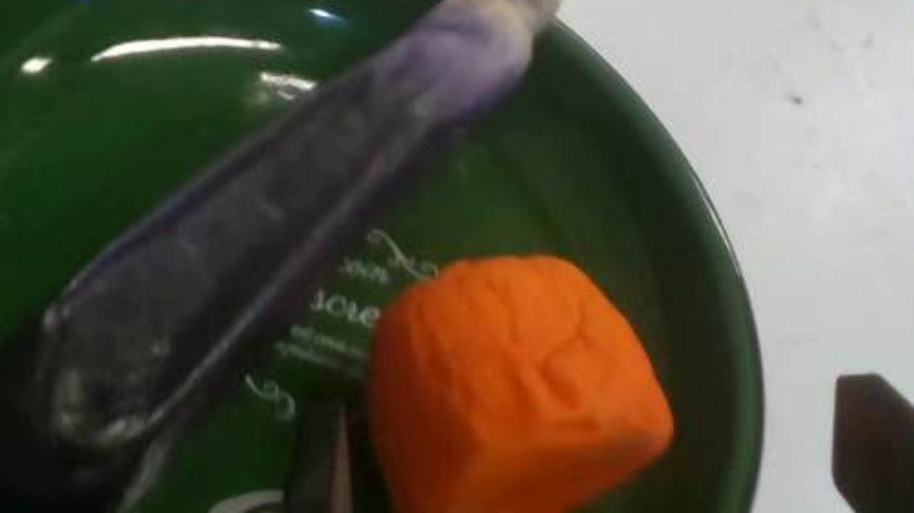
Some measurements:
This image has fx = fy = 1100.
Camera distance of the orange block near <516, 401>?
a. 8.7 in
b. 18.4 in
a.

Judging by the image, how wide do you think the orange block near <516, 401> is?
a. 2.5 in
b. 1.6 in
a.

